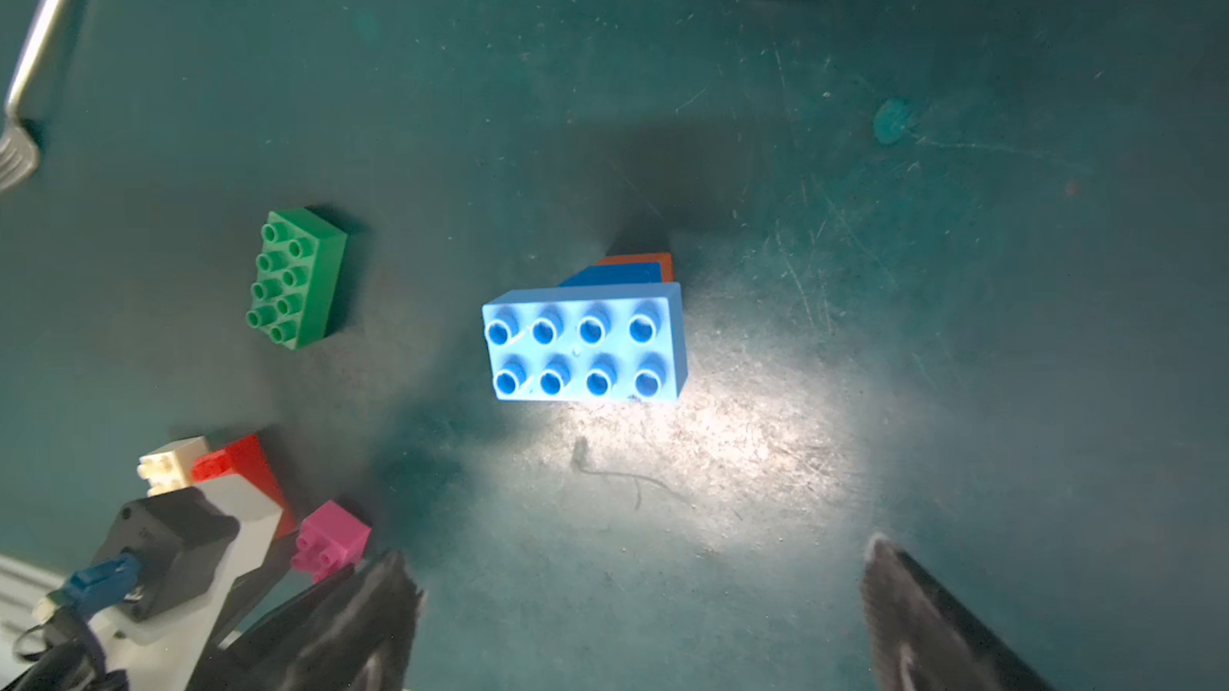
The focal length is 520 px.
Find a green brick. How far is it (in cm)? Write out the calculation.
Position in the image: (298, 277)
Endpoints: (278, 345), (311, 210)
Apparent size = √((311 - 278)² + (345 - 210)²) = 139 px
Physical size ≈ 7.3 cm
Depth = focal length · physical size / apparent size = 520 · 7.3 / 139 = 27.3 cm
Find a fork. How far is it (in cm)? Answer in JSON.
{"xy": [51, 11], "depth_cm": 31.4}
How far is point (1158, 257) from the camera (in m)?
0.184
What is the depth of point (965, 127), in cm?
19.3
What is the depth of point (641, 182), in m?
0.231
